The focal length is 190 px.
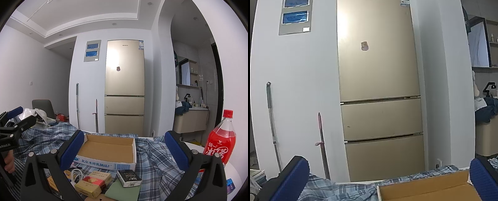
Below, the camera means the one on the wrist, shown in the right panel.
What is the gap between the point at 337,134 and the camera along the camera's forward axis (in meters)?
1.68

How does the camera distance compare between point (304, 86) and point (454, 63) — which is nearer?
point (454, 63)

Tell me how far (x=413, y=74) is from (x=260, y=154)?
156.7 cm

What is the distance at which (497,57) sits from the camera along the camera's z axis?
6.211ft

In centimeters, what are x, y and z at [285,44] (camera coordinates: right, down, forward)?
(-83.8, -52.4, 163.1)

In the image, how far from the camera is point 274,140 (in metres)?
1.59

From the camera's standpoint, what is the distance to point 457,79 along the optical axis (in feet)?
4.50

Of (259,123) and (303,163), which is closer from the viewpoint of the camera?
(303,163)

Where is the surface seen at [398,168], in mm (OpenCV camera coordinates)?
(159, 461, 1229)

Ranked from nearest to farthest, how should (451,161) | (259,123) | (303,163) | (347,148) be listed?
1. (303,163)
2. (347,148)
3. (451,161)
4. (259,123)

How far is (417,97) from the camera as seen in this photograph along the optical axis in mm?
1251

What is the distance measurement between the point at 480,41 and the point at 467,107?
3.417ft

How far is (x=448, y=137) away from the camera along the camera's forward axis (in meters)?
1.40

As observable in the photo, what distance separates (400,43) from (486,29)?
1.35 metres

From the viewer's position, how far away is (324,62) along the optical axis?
167.2 cm

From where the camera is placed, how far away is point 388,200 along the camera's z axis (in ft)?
1.30

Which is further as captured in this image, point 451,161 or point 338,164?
point 338,164

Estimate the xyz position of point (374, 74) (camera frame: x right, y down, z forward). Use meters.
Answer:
(-0.001, -0.161, 1.218)

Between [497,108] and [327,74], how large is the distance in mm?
1494

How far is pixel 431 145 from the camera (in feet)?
5.69

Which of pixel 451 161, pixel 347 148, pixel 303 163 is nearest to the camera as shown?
pixel 303 163

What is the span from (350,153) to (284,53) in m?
1.12

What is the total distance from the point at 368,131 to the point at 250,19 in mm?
2843
